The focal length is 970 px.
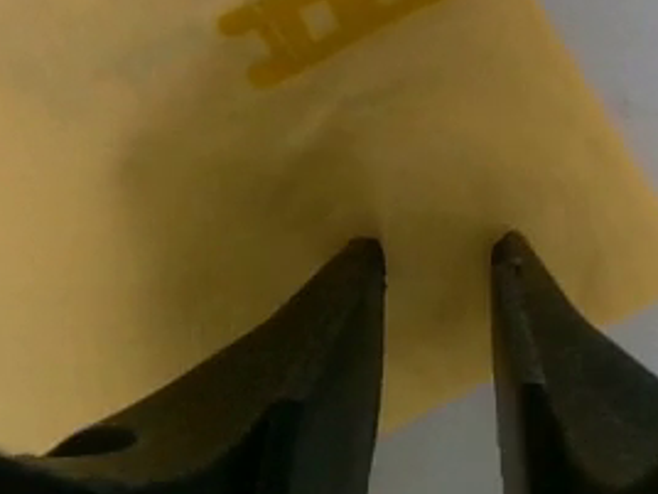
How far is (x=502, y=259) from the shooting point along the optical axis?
13.5 cm

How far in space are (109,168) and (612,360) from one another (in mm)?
94

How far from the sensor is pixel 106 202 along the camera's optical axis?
0.538 feet

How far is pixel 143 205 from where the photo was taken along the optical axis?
16.3 cm

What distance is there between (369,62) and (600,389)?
7.1 cm

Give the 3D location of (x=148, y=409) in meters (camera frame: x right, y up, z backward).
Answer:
(-0.016, -0.014, -0.091)

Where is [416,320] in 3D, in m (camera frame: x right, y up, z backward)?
(0.014, -0.011, -0.156)

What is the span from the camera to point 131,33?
15.1cm

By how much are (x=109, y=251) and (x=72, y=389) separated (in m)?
0.028

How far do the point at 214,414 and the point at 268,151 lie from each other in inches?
2.81

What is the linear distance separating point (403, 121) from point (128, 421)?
72mm

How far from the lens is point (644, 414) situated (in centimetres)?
8.1

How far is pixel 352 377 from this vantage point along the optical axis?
12.5cm

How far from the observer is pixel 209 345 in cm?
17.0

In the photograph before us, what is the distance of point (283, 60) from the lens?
14.6 centimetres

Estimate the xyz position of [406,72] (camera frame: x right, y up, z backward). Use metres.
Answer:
(0.011, 0.026, -0.142)

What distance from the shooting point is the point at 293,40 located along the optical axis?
14.5 centimetres
